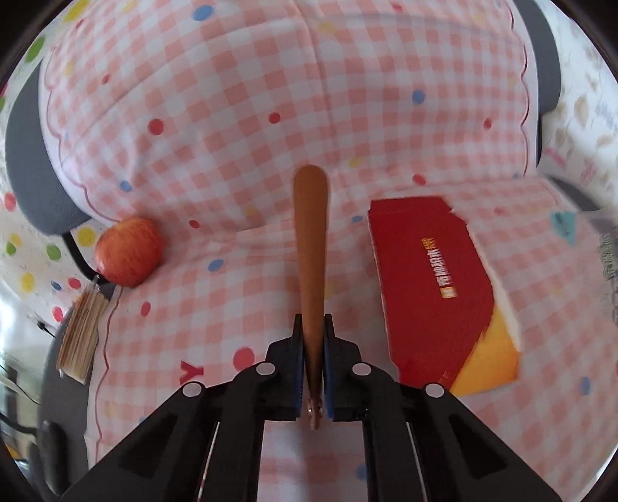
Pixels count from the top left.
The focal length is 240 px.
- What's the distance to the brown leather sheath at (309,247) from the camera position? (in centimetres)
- 11.8 cm
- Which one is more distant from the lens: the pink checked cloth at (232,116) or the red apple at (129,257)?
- The red apple
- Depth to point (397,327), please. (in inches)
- 4.5 in
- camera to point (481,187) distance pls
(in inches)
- 7.9 in
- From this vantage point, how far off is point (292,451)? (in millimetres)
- 85 mm
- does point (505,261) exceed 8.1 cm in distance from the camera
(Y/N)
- Y
